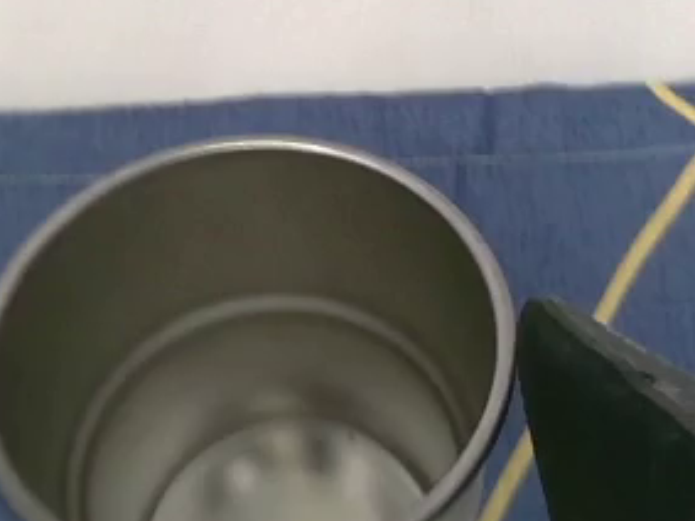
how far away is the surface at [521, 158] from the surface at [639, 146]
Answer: Around 1 in, point to point.
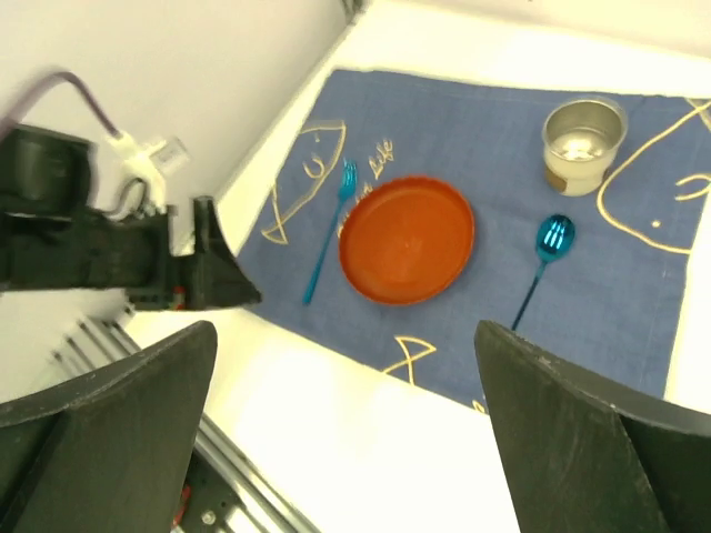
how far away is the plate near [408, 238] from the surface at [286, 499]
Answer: Around 13 in, point to point.
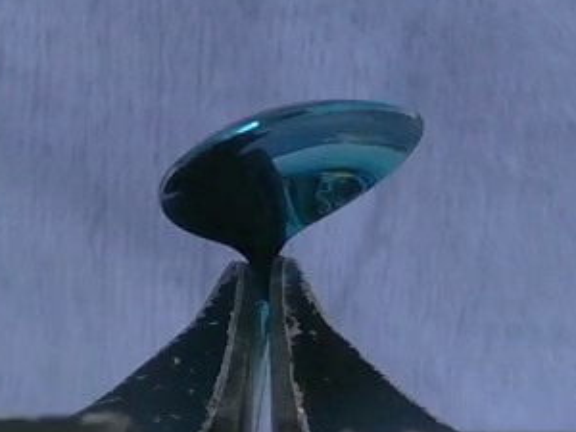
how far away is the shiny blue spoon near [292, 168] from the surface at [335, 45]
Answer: Around 3 in, point to point.
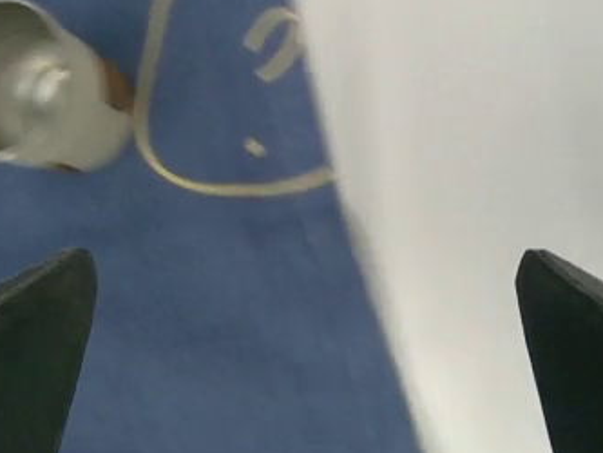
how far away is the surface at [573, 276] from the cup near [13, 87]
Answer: Around 13 in, point to point.
